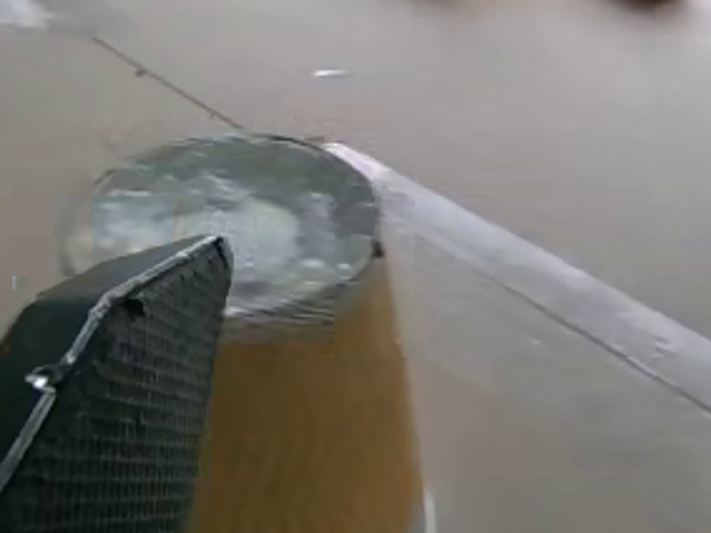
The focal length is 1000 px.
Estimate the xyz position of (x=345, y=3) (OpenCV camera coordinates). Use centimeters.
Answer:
(-0.5, -11.8, 44.6)

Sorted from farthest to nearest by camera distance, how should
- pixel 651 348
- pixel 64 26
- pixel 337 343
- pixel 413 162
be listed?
pixel 64 26, pixel 413 162, pixel 651 348, pixel 337 343

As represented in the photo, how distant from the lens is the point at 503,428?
0.796 ft

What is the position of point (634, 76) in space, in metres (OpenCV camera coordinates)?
(0.111, -0.075, 0.387)

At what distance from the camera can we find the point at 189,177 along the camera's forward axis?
17.6 cm

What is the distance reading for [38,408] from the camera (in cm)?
7.0

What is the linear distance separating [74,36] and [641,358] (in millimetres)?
274

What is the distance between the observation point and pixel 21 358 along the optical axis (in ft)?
0.25

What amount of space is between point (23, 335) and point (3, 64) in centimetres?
35.1

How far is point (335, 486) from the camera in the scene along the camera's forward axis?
18.7 centimetres

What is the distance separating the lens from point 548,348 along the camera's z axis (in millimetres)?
262

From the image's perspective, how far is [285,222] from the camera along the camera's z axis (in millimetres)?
169

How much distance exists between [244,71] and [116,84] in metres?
0.05

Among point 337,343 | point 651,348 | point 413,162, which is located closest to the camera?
point 337,343

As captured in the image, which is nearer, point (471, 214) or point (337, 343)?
point (337, 343)

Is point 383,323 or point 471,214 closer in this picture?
point 383,323

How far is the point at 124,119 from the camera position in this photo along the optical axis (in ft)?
1.19

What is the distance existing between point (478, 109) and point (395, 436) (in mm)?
197

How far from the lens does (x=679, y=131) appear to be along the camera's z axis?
0.35 meters

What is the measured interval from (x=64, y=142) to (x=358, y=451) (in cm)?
20.8

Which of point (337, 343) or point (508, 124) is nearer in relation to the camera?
point (337, 343)

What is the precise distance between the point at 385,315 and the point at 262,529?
4.4 centimetres

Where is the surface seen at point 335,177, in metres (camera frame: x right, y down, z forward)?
(-0.003, -0.016, 0.176)
